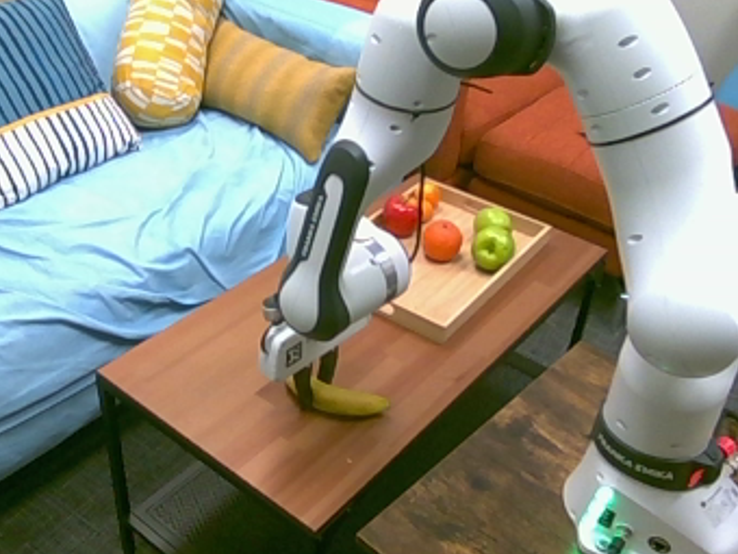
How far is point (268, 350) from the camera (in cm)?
115.3
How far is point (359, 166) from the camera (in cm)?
92.6
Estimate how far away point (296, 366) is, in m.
1.188
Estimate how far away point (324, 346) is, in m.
1.219
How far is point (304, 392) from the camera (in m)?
1.242
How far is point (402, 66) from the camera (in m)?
0.883
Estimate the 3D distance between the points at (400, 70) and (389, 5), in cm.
6.7
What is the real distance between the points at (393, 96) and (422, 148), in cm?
6.8
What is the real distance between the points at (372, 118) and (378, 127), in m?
0.012
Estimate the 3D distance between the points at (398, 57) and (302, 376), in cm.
50.9
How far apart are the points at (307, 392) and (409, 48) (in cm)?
55.4
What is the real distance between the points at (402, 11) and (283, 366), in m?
0.505
